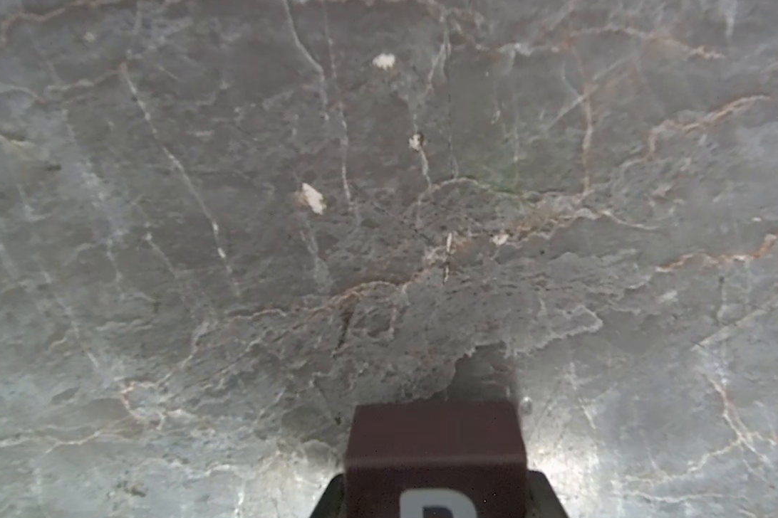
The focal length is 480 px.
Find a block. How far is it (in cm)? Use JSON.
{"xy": [433, 455], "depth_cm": 7.8}
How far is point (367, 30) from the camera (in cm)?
8.2
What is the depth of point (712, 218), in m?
0.092
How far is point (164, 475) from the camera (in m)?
0.099
